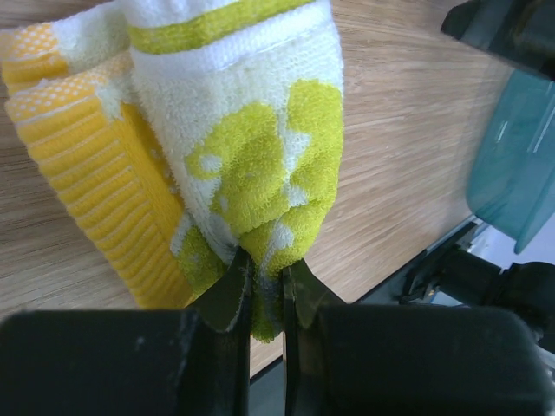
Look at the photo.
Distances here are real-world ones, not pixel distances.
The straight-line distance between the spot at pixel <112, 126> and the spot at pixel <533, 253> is 30.2 in.
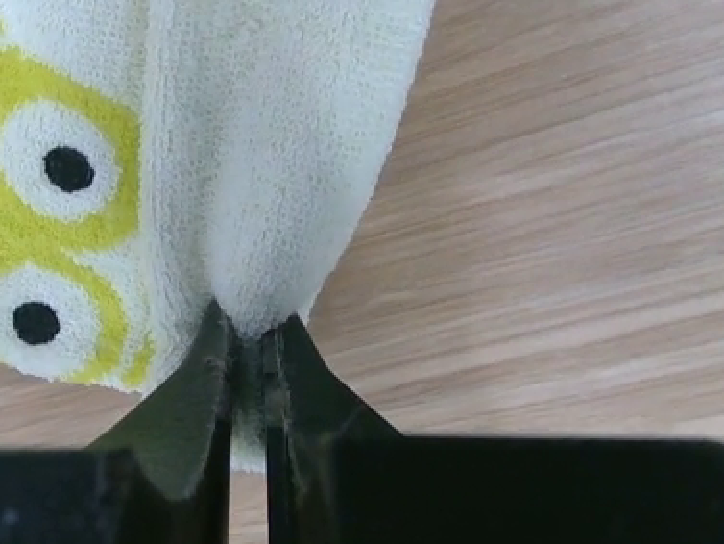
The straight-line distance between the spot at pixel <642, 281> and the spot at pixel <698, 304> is 0.5 in.
